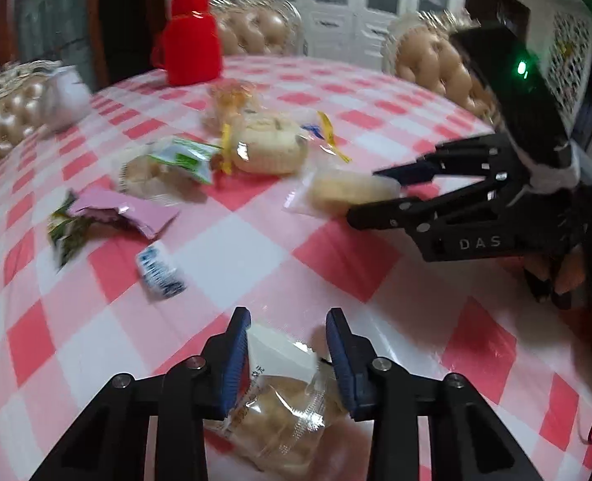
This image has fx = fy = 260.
How far off is the surface at x=277, y=231 from whoever took this picture? Measure in cm. No need to be exact.
approx. 17 cm
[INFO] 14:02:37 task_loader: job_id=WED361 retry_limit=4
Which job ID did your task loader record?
WED361
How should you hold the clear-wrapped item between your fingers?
Grip it lightly so the contents don't get crushed and the wrapper doesn't tear.
Nearer to camera: the surface at x=367, y=128, or the bun at pixel x=341, y=190?
the bun at pixel x=341, y=190
Please compare the surface at x=284, y=399 and the surface at x=385, y=276 and say which is nearer to the camera.
the surface at x=284, y=399
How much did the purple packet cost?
I can't tell its price from what I see.
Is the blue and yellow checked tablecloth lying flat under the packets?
The tablecloth is red and white.
For this image, determine the depth of the surface at x=229, y=244. Measure in cm. No need to be exact.
approx. 16 cm
